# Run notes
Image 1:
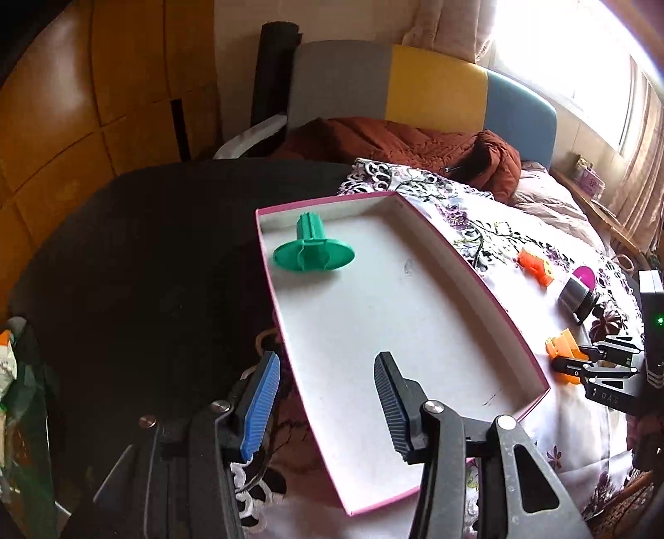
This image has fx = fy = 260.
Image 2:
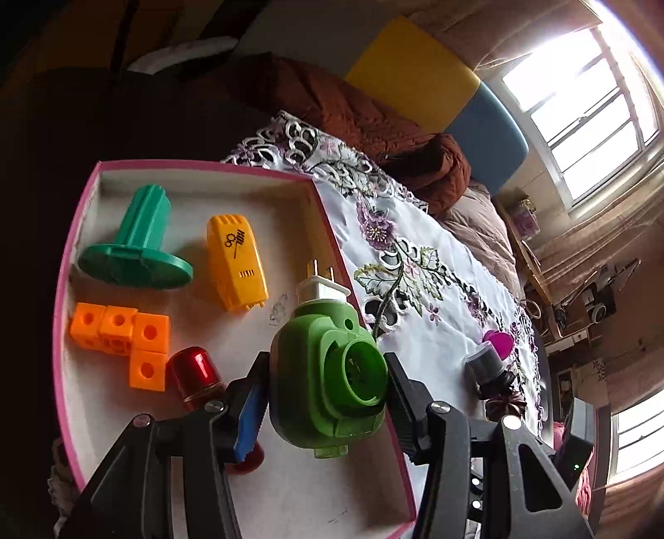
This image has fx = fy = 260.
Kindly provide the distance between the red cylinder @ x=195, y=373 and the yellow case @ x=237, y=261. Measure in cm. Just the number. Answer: 6.7
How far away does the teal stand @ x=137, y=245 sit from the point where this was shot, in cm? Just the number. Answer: 10.6
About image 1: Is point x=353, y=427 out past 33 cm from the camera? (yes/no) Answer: no
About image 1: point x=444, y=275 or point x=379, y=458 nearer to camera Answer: point x=379, y=458
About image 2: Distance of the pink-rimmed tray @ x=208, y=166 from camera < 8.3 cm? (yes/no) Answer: no
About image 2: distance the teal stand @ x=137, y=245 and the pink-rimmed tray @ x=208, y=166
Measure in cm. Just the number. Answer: 9.2
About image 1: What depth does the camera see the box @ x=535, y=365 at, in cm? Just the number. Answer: 15.6
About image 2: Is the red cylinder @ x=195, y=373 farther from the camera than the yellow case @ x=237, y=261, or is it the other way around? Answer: yellow case
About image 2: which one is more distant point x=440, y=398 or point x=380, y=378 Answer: point x=440, y=398
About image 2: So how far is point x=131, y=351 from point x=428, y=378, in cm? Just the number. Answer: 24.5
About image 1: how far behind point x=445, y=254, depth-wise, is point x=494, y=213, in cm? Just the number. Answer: 12.2
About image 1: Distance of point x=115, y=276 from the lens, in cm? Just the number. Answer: 25.1
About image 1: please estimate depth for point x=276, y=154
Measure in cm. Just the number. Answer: 71.0
